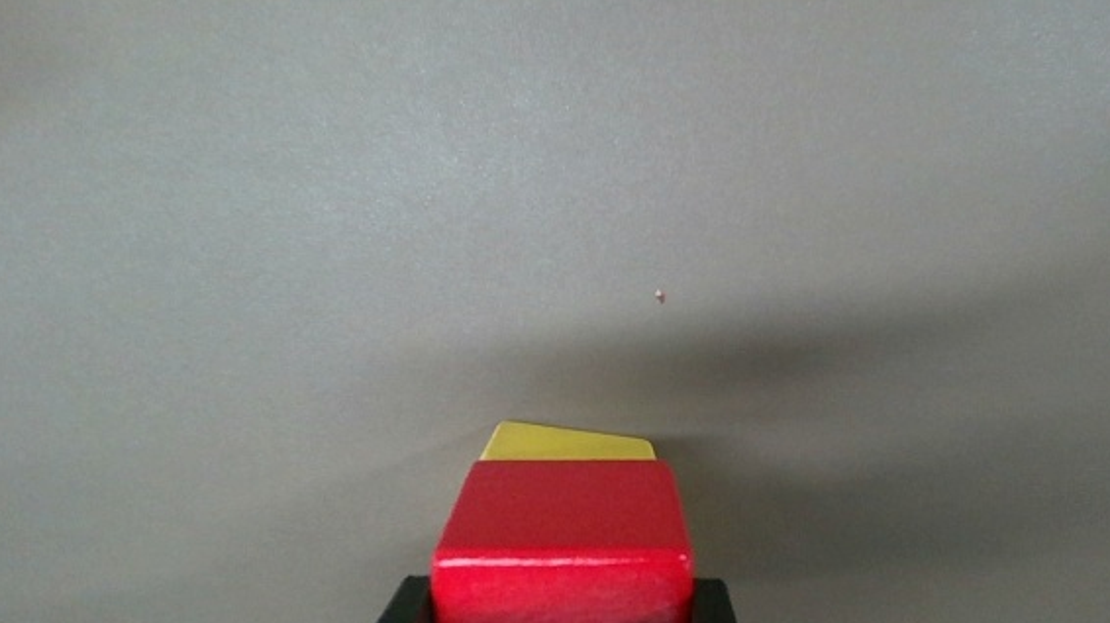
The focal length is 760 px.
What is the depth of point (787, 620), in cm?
24.7
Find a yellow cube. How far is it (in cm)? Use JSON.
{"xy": [569, 443], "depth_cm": 22.9}
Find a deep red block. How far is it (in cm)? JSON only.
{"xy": [561, 608], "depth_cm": 14.4}
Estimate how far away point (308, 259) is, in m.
0.229
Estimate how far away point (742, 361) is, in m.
0.236
